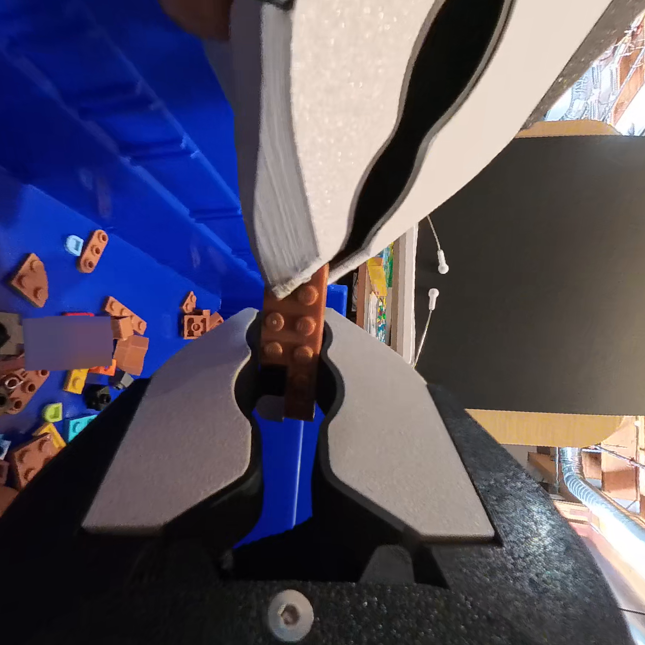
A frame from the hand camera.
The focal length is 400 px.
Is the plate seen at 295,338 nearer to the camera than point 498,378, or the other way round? The plate seen at 295,338
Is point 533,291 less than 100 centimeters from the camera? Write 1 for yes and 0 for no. 1
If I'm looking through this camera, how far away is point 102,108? 11.9 centimeters
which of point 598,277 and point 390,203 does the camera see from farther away Point 598,277
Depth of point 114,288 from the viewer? 20.1 centimeters
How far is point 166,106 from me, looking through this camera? 12.0 centimeters
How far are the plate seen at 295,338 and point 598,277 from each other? 45.2 centimeters
